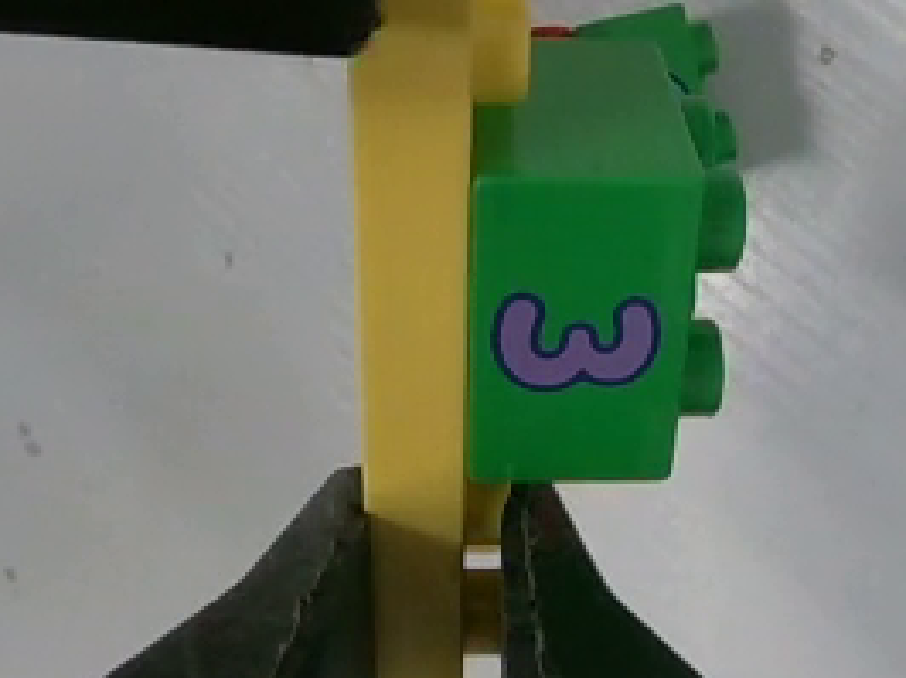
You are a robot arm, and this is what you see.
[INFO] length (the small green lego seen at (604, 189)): 4.5 centimeters.
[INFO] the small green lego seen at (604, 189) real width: 2.3 centimeters.
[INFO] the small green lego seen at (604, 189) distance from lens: 11.2 centimeters.
